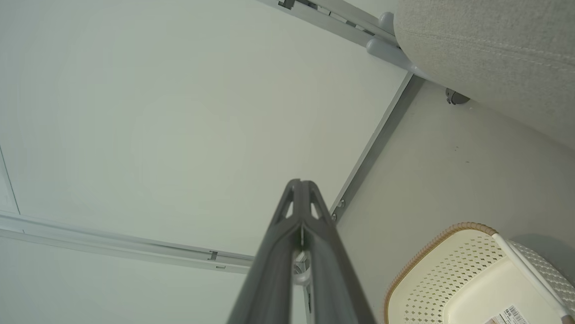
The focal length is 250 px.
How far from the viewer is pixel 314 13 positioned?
63.6cm

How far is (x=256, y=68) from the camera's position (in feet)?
2.289

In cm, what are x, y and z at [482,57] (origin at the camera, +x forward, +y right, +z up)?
(22.8, 18.9, 10.1)

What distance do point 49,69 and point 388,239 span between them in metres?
1.080

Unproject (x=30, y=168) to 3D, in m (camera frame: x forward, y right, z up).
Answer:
(0.804, -0.872, -0.023)

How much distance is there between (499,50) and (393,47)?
529 mm

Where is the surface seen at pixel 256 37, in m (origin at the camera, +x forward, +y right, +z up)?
(0.659, -0.083, 0.333)

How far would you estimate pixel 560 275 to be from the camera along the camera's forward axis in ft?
1.017

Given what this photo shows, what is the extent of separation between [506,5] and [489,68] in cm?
5.5

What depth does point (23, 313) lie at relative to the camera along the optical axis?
0.726 meters

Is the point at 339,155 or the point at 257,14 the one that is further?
the point at 339,155

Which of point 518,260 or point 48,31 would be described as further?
point 48,31

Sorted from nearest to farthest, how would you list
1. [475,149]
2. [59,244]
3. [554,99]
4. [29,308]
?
1. [554,99]
2. [475,149]
3. [29,308]
4. [59,244]

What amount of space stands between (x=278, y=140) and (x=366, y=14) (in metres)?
0.436

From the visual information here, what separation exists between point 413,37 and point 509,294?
46.5 centimetres

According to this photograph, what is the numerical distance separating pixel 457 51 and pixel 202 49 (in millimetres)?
610

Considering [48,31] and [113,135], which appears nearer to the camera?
[48,31]

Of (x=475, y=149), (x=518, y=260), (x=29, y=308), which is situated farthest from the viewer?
(x=29, y=308)

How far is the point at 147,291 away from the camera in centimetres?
81.7

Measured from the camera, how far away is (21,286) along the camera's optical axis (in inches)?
28.03

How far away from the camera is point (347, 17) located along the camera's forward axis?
642mm

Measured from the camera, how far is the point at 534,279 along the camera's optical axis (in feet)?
0.824

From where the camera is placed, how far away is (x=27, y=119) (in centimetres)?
71.9
